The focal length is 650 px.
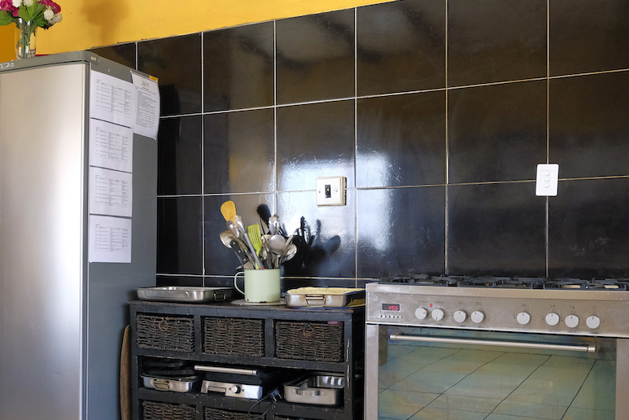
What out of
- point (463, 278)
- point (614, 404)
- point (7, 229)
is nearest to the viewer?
point (614, 404)

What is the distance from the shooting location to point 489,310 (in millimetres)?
2195

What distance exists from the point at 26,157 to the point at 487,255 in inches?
82.6

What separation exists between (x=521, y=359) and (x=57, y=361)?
6.41 feet

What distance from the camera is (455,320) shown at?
2229 millimetres

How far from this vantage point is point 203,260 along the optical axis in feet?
10.9

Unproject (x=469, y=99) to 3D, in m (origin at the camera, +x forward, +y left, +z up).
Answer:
(2.83, -0.65, 0.46)

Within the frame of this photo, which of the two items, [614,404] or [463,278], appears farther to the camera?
[463,278]

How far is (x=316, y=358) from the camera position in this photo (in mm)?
2594

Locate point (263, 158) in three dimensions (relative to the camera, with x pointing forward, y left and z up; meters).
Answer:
(3.23, 0.25, 0.25)

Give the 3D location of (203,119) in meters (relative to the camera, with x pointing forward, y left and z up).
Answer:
(3.41, 0.58, 0.47)

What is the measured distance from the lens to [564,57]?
2.69m

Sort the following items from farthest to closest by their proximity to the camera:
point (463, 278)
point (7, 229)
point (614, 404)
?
point (7, 229) > point (463, 278) > point (614, 404)

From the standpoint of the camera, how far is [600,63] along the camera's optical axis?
8.66 ft

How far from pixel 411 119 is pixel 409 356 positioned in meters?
1.11

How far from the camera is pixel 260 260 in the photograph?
291cm

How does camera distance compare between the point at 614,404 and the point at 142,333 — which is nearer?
the point at 614,404

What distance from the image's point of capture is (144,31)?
11.9ft

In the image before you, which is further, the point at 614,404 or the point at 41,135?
the point at 41,135

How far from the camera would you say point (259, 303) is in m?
2.82

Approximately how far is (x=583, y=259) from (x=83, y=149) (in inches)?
84.2

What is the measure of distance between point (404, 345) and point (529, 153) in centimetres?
98

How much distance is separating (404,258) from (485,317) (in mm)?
726
